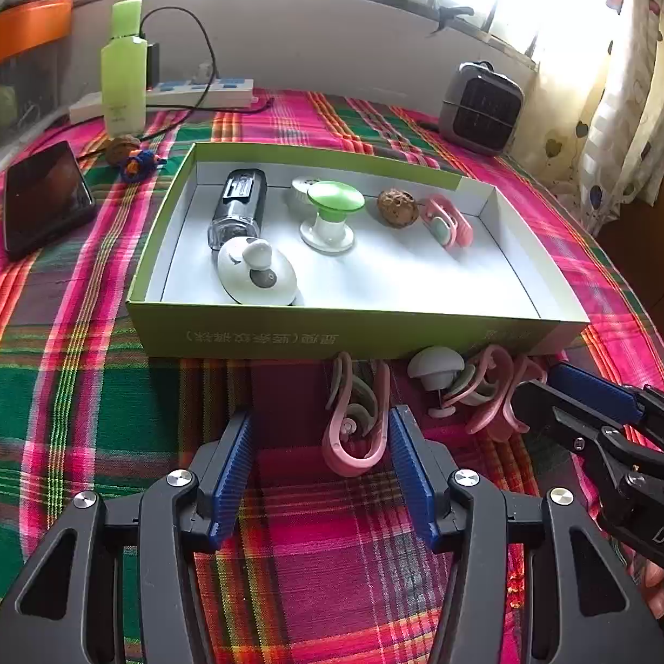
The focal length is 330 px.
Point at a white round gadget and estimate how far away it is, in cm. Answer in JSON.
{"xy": [256, 275], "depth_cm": 14.3}
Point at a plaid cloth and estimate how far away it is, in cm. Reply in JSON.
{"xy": [61, 391], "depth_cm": 11.3}
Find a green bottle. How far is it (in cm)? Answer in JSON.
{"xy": [121, 104], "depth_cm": 22.7}
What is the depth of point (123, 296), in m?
0.148
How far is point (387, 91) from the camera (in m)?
0.513
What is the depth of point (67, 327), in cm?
13.2
